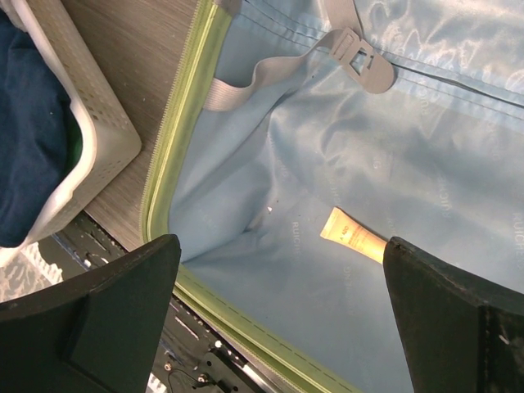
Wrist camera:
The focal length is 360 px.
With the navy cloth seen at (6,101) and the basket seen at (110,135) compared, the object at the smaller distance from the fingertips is the basket.
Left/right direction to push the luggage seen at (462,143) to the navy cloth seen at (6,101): left.
